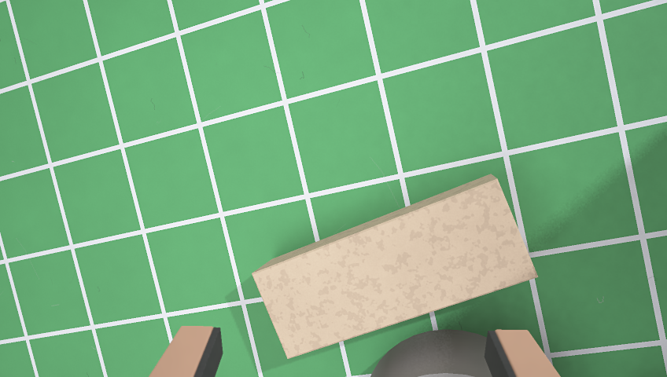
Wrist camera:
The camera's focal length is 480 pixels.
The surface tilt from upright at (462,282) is 90 deg.
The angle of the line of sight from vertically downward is 14 deg.
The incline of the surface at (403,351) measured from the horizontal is 90 deg.
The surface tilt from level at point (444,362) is 90 deg.
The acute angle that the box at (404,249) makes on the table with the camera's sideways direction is 23 deg.
